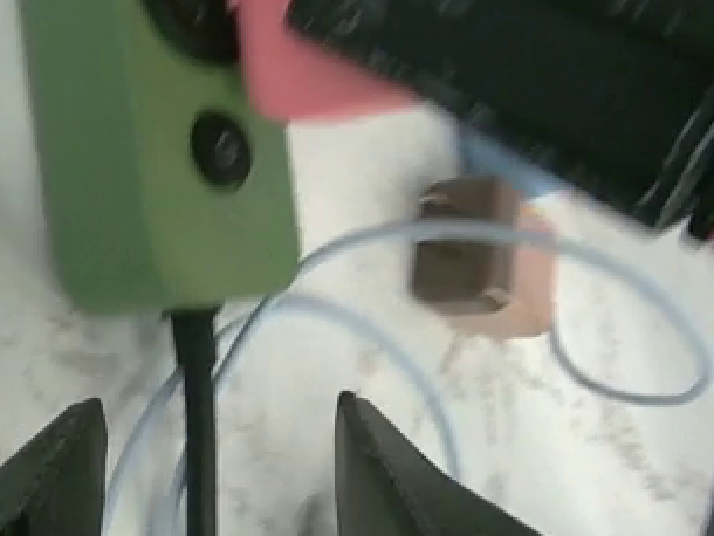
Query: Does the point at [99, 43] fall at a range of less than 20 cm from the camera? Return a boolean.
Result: true
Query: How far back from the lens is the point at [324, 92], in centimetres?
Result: 17.0 cm
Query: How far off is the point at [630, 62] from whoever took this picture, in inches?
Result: 5.4 in
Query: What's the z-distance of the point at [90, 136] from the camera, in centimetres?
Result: 17.5 cm
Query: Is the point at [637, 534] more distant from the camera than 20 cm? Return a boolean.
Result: true
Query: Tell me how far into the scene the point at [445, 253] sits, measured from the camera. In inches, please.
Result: 11.2 in
